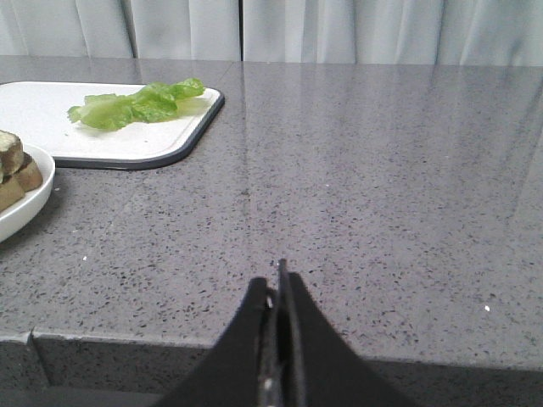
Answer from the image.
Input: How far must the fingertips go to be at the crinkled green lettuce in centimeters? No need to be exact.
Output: 38 centimetres.
